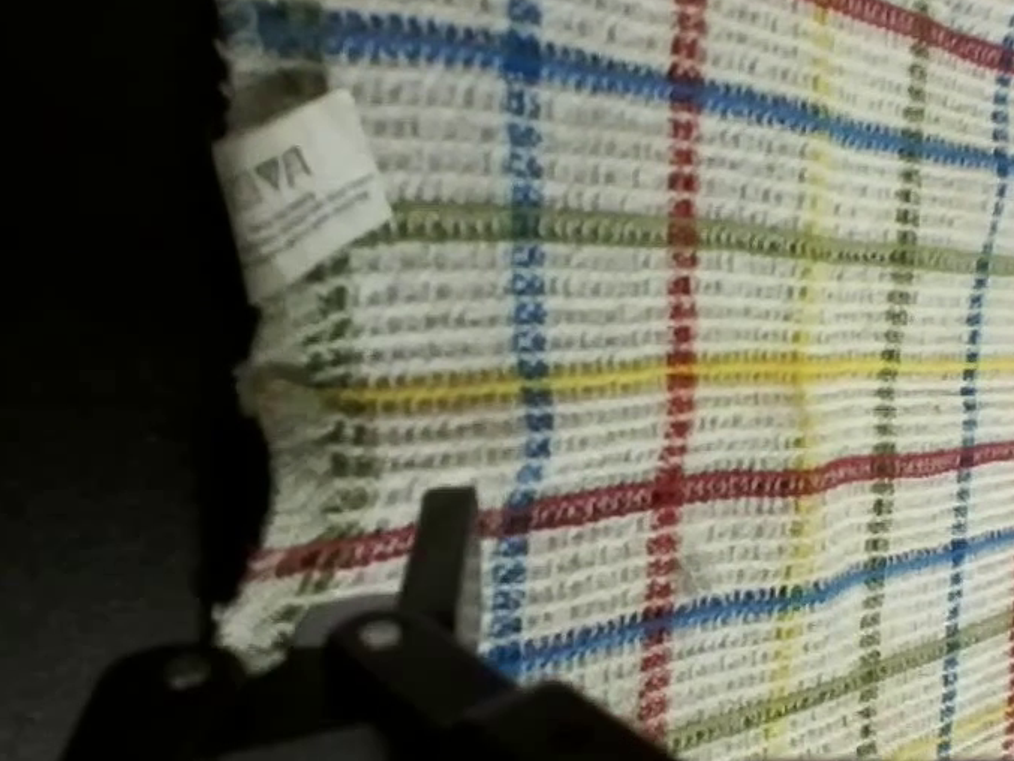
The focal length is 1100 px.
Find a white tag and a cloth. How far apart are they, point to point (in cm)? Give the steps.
White tag: pixel (301, 180), depth ≈ 16.4 cm
Cloth: pixel (686, 327), depth ≈ 23.0 cm
Gap in the image plane ≈ 6.6 cm
Depth gap = 23.0 − 16.4 = 6.6 cm
Distance = √(gap in the image plane² + depth gap²) = √(6.6² + 6.6²) = 9.3 cm
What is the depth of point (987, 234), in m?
0.31
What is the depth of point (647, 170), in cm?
21.7
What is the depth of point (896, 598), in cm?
29.8
